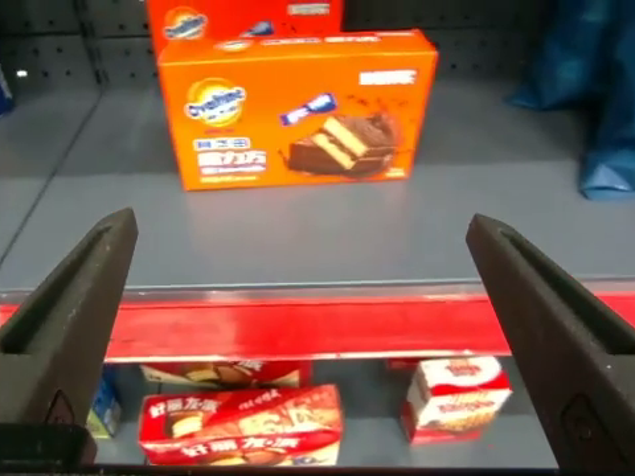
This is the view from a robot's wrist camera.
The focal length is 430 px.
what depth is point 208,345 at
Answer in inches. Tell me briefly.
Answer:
The depth of point 208,345 is 10.2 inches.
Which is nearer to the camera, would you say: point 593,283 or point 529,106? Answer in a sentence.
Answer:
Of point 529,106 and point 593,283, the one nearer the lens is point 593,283.
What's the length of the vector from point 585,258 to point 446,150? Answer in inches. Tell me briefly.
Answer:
The straight-line distance between point 585,258 and point 446,150 is 5.2 inches.
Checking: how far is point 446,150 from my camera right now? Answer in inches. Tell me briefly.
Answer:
The camera depth at point 446,150 is 14.4 inches.
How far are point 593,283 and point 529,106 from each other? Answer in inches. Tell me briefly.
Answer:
Between point 593,283 and point 529,106, the distance is 8.4 inches.
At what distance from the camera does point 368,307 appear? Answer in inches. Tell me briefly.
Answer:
Point 368,307 sits 10.1 inches from the camera.
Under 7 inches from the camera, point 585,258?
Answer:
No
